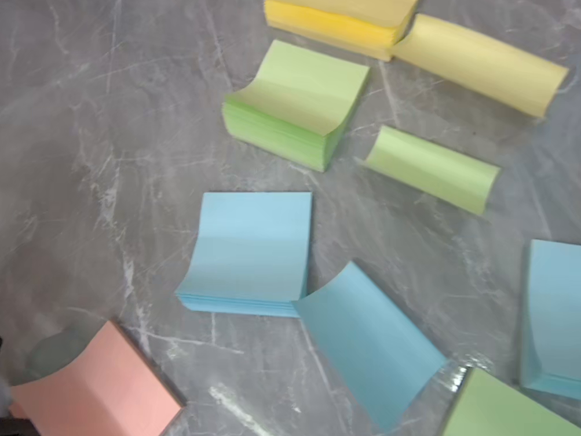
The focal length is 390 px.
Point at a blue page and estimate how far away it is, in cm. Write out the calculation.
Position in the image: (370, 342)
Edge pixels: (337, 370), (406, 316)
Apparent size = √((406 − 337)² + (370 − 316)²) = 88 px
Physical size ≈ 4.9 cm
Distance = focal length × physical size ÷ apparent size = 390 × 4.9 ÷ 88 = 21.7 cm
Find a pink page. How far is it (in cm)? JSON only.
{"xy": [100, 404], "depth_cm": 25.3}
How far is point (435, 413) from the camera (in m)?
0.216
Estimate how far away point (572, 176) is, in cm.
23.3
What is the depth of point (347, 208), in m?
0.258
